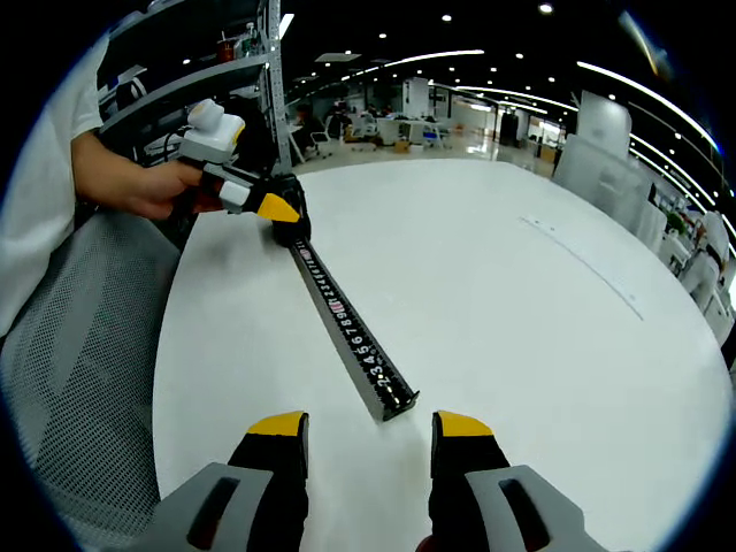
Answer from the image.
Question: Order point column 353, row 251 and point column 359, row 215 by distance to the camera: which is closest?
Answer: Point column 353, row 251.

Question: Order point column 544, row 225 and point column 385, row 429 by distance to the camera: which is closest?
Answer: Point column 385, row 429.

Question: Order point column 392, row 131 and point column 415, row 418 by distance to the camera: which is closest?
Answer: Point column 415, row 418.

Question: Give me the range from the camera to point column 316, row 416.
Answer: About 14.5 centimetres.

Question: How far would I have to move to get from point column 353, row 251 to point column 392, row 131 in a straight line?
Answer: About 476.3 centimetres.

